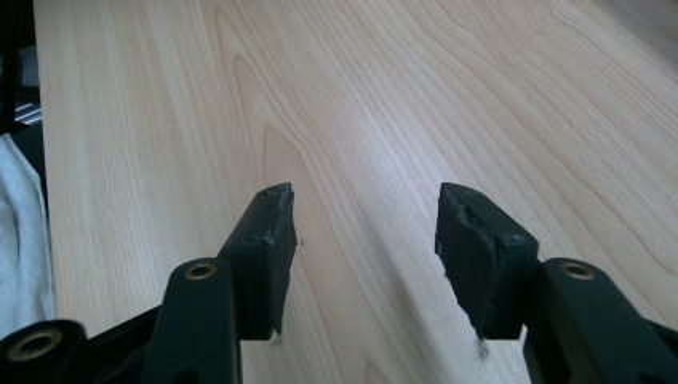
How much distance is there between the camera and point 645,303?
0.454ft

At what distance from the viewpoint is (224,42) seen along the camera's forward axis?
0.22 m

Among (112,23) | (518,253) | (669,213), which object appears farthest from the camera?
(112,23)

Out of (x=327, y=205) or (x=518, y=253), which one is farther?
(x=327, y=205)

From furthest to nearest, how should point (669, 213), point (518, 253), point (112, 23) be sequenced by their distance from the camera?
point (112, 23) → point (669, 213) → point (518, 253)

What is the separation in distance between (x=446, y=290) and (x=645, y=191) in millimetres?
102

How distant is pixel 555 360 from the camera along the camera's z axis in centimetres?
6.1

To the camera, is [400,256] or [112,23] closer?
[400,256]

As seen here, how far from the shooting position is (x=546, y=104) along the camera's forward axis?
0.18 meters

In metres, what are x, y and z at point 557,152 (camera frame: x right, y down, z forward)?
(0.106, -0.019, 0.167)

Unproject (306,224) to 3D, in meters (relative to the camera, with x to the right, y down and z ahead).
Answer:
(-0.015, 0.016, 0.167)

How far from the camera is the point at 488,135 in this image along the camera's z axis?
175 millimetres

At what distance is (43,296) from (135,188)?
6.6 centimetres

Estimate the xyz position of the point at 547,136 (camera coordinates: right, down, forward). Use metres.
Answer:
(0.104, -0.027, 0.171)

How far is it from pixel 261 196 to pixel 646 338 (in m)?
0.08

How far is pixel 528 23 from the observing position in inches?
7.88

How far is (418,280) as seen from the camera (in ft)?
0.50

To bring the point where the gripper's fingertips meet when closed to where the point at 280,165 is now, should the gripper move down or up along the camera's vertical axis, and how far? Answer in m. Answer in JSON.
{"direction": "up", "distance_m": 0.020}

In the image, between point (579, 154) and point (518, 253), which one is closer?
point (518, 253)

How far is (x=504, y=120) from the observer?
0.581 ft

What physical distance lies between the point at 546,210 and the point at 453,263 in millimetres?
92

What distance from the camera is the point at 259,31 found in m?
0.22

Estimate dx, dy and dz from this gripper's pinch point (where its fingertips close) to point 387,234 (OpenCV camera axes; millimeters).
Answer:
(14, 13, 49)

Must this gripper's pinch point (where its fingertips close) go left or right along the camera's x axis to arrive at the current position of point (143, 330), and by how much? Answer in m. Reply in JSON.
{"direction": "left", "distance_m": 0.045}

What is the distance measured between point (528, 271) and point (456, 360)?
8.4 cm

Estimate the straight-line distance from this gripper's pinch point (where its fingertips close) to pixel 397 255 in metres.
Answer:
0.05

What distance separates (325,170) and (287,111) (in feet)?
0.14
